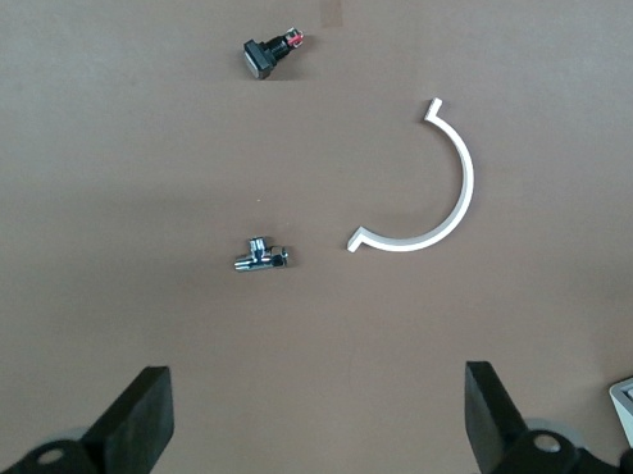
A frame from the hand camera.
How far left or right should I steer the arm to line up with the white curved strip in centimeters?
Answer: right: 2.3 cm
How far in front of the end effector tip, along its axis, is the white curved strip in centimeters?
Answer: 39.7 cm
